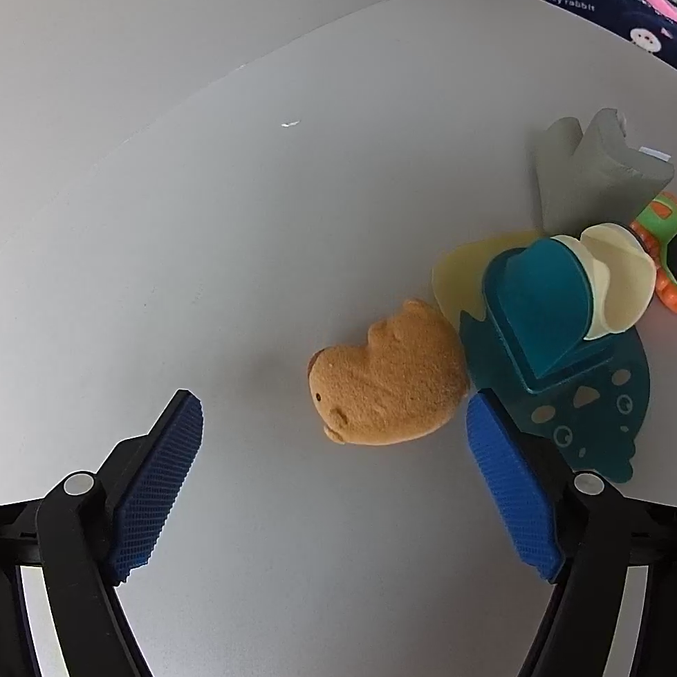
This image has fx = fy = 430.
Query: Should the camera pan left to bring the grey foam corner guard to the centre of the shot?
Result: no
Query: To decrease the gap between the orange sponge animal and the grey foam corner guard by moving only the orange sponge animal, do I sweep it right or left in the image?
Result: right
Query: To help a person at the camera spot the cream cup, should I tell them it's right or left of the orange sponge animal?
Result: right
Query: A graduated filter darkens the photo progressively toward its bottom edge. Which of the grey foam corner guard or the orange sponge animal gets darkened more?
Result: the orange sponge animal
